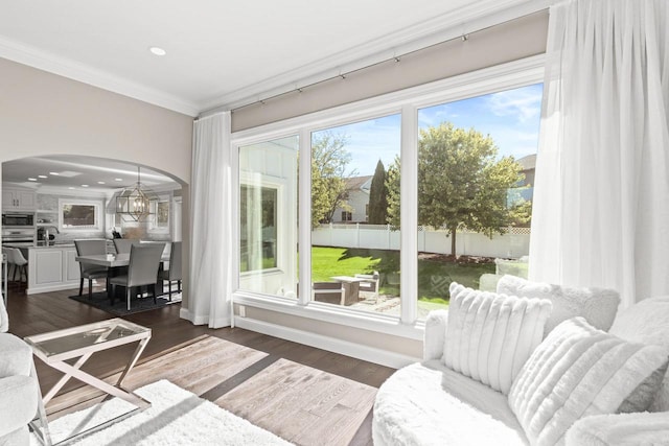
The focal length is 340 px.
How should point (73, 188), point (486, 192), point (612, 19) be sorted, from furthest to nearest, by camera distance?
point (73, 188), point (486, 192), point (612, 19)

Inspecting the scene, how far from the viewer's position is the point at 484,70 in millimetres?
2500

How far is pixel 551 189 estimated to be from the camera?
2.16m

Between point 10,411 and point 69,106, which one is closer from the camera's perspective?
point 10,411

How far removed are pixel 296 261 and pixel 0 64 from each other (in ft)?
10.3

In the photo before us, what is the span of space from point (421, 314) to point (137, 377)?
7.60 feet

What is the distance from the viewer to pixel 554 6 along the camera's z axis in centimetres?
219

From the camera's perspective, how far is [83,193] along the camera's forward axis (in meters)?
9.99

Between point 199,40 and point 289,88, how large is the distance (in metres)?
0.96

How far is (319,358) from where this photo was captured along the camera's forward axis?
122 inches

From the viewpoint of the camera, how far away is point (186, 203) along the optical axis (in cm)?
458

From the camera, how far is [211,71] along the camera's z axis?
11.5 feet

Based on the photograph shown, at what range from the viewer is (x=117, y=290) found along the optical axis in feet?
19.7

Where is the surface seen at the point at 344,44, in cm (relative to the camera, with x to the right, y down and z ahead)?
(9, -155, 299)

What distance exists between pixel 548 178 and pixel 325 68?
217cm

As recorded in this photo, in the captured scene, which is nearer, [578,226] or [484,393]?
[484,393]

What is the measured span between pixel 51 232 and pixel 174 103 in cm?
777

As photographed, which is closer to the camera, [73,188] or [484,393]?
[484,393]

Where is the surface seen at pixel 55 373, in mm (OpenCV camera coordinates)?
(-2251, 1216, 2779)

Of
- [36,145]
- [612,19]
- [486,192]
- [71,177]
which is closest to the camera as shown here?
[612,19]

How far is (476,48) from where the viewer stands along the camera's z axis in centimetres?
255

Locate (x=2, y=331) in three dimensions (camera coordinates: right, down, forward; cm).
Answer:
(-201, 66, 208)

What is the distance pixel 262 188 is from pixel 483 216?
8.28ft
